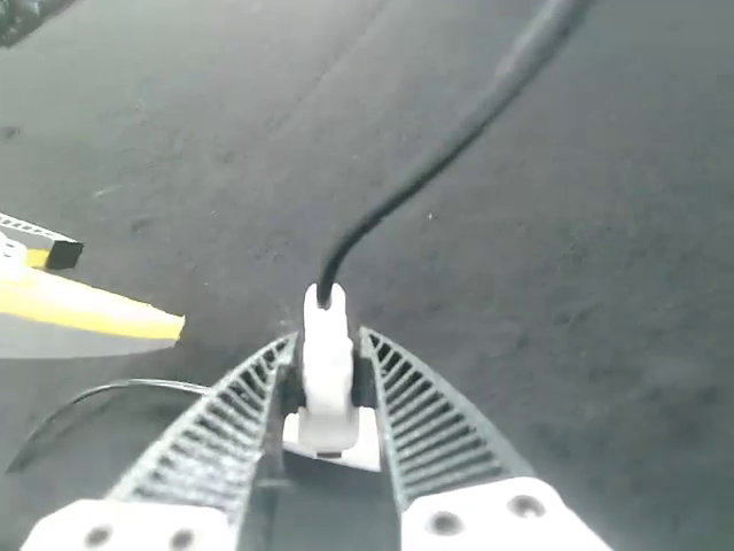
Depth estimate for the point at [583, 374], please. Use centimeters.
20.1 centimeters
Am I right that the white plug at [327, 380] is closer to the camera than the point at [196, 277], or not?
yep
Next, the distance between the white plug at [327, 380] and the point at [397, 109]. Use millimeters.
234 millimeters
